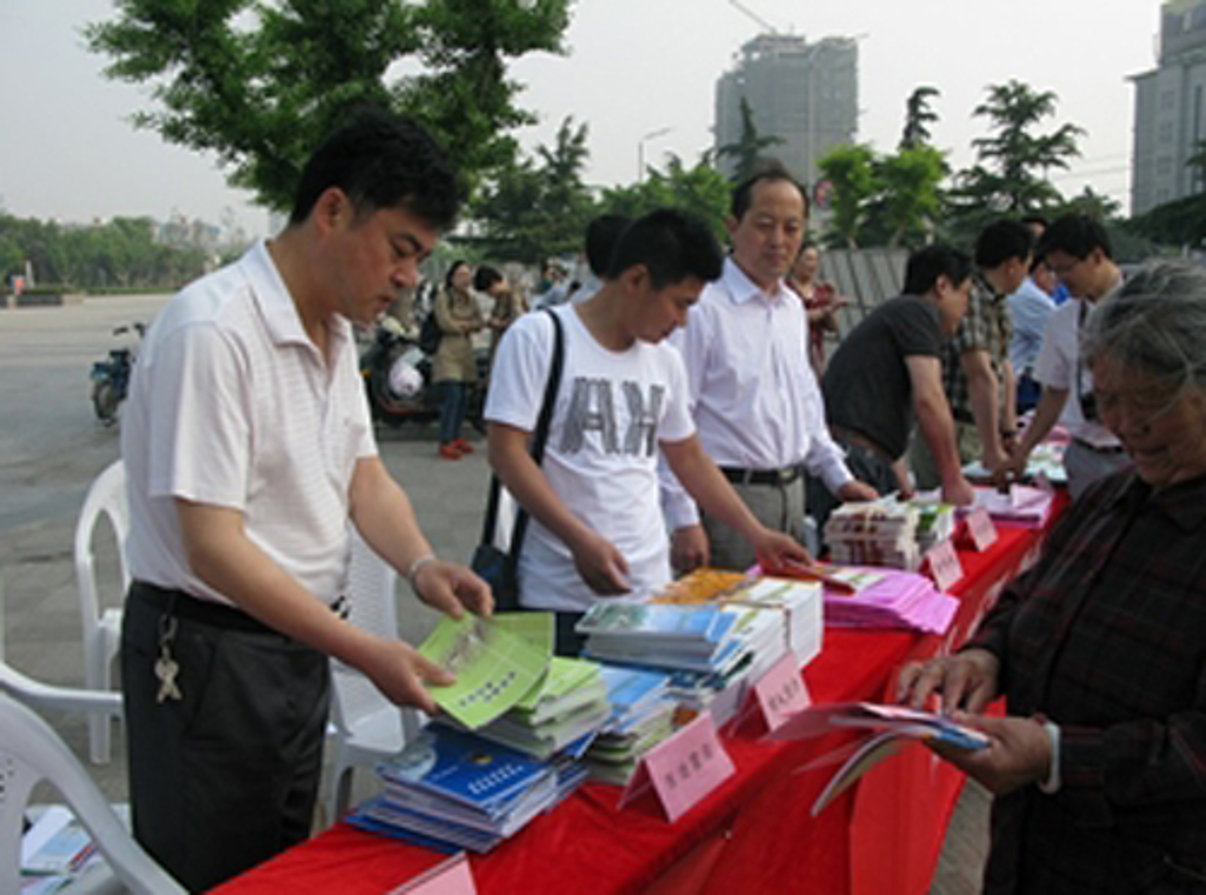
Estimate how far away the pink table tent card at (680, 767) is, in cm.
144.3
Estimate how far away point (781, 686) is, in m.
1.762
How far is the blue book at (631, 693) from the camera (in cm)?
157.2
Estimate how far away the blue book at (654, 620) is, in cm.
173.7
